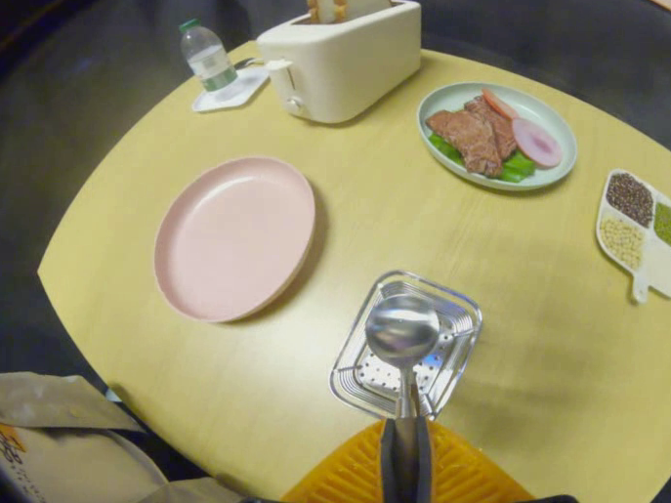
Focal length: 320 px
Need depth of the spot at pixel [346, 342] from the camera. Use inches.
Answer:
The camera sees the spot at pixel [346, 342] at a depth of 11.5 in.
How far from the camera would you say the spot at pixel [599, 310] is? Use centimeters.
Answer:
In camera coordinates, the spot at pixel [599, 310] has a depth of 23.8 cm.
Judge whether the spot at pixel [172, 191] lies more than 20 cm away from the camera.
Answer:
yes
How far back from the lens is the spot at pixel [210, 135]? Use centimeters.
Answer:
Seen from the camera, the spot at pixel [210, 135] lies at a depth of 46.4 cm.
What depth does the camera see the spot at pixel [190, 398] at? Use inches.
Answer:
In this image, the depth of the spot at pixel [190, 398] is roughly 12.2 in.
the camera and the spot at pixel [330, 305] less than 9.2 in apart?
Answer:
no
